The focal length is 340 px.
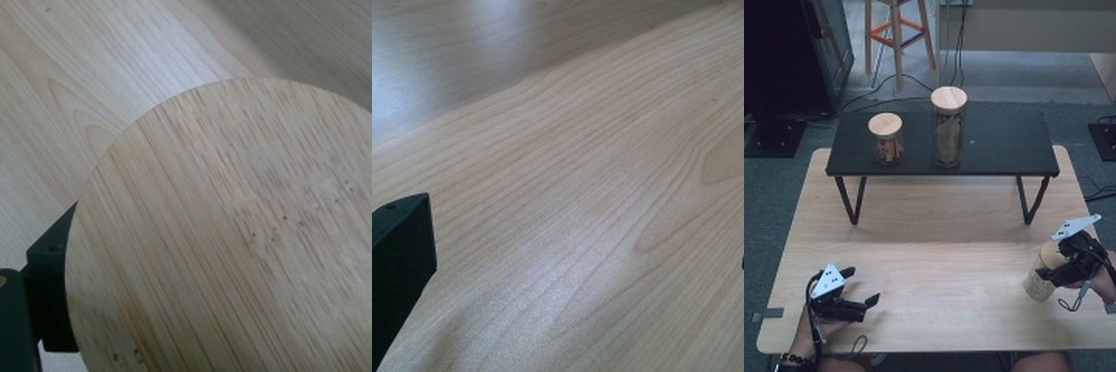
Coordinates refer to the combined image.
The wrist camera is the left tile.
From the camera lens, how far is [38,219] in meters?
0.249

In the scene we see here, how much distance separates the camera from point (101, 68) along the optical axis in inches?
10.49

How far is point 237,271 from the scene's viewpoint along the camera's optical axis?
0.067 meters

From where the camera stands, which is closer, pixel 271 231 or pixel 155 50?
pixel 271 231

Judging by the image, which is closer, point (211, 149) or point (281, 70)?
point (211, 149)

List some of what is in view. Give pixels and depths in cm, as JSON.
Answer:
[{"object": "bamboo lid", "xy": [264, 233], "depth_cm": 6.7}]

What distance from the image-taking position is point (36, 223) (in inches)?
9.78

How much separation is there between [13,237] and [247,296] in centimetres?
22.5

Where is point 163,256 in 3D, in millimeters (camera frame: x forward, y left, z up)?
(69, 4, -14)

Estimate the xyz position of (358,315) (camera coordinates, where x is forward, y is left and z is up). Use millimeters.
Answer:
(64, -34, -26)

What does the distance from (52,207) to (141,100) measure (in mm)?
103

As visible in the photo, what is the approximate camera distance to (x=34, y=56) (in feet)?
0.894

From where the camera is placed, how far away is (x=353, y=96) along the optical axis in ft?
0.814

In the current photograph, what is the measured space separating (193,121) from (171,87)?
19.6 cm

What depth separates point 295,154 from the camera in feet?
0.229

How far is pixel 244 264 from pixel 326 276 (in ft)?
0.054

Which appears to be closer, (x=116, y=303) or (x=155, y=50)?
(x=116, y=303)

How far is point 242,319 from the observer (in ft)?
0.214
